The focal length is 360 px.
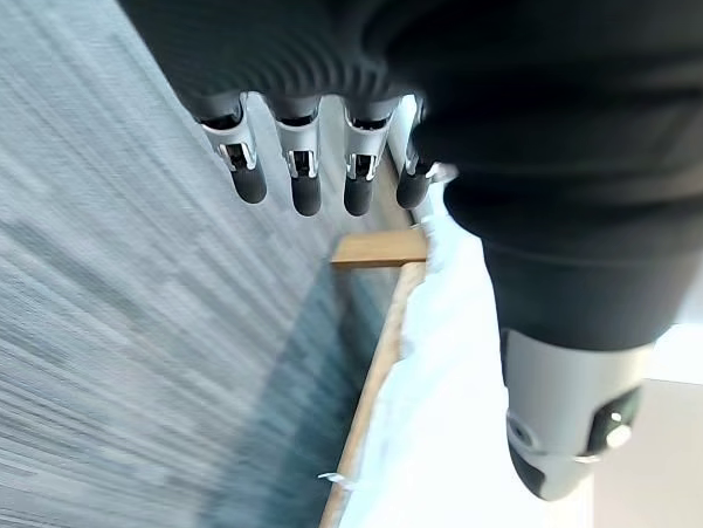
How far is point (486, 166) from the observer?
0.071 m

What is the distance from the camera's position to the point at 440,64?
0.208 feet

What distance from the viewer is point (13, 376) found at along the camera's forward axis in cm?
53.8

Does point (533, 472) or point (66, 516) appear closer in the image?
point (533, 472)

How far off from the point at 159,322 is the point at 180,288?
0.081m

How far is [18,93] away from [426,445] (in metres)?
0.905

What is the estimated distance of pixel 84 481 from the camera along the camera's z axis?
610 mm

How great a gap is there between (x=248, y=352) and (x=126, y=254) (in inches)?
14.95

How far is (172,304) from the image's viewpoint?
2.484ft

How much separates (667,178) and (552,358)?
4.3 cm

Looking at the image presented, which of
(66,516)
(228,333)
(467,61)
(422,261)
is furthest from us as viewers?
(422,261)

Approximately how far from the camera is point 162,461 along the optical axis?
0.730m

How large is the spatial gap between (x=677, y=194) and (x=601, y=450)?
0.072 meters

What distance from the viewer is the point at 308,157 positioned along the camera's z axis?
0.158 meters

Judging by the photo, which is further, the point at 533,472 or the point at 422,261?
the point at 422,261

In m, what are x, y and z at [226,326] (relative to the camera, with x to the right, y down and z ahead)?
(-0.301, 0.150, 0.875)

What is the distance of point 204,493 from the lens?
2.668ft

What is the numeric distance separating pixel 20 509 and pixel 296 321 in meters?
0.686

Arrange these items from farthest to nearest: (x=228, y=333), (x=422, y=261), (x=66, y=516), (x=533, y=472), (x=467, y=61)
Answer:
(x=422, y=261), (x=228, y=333), (x=66, y=516), (x=533, y=472), (x=467, y=61)

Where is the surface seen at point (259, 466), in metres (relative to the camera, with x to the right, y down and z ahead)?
(-0.250, 0.549, 0.958)

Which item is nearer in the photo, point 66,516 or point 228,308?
point 66,516

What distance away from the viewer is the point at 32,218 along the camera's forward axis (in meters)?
0.567

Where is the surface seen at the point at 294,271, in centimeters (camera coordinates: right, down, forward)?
(-17.0, 2.2, 108.8)
